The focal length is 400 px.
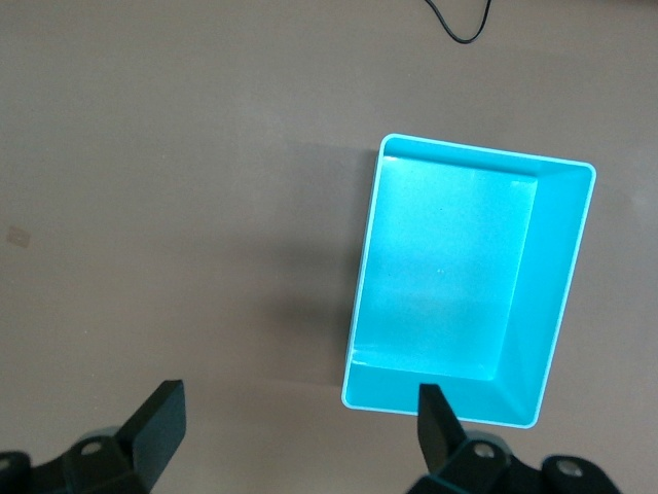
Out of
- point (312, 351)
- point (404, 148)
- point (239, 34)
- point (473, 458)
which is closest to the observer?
point (473, 458)

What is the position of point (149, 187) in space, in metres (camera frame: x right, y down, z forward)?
(-0.242, -0.081, 0.526)

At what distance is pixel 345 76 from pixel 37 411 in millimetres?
640

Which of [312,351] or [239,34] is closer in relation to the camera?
[239,34]

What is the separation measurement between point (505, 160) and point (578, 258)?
20.5cm

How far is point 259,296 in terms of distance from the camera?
1.802 ft

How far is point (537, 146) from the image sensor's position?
0.524 metres

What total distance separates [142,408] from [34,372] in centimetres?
58.0

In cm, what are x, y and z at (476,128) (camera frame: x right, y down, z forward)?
(19.0, -15.8, 51.9)

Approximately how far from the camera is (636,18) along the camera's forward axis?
1.644 feet

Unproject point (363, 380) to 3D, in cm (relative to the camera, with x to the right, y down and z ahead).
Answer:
(4.2, 17.3, 52.4)

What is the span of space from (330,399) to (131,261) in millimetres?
339

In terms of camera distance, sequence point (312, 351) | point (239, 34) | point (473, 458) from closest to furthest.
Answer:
1. point (473, 458)
2. point (239, 34)
3. point (312, 351)

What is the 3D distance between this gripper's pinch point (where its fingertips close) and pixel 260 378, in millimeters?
431

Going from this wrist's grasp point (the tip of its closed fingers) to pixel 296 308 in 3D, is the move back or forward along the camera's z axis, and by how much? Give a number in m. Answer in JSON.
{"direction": "forward", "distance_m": 0.388}

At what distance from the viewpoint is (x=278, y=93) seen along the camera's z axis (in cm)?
51.0

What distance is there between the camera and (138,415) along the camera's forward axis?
12.4 centimetres

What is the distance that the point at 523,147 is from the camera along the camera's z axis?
1.718 feet

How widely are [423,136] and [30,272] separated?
563mm

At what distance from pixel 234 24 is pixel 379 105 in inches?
8.23

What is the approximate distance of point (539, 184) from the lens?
0.527 metres

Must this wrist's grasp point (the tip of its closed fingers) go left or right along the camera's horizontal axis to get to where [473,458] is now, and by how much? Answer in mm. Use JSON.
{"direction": "right", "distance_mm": 47}

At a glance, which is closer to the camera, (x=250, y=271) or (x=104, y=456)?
(x=104, y=456)

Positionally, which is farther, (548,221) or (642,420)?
(642,420)

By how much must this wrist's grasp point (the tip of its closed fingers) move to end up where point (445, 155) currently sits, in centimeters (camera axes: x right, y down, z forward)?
(14.9, -17.2, 31.6)

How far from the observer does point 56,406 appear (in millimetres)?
570

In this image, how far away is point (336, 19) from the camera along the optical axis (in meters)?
0.498
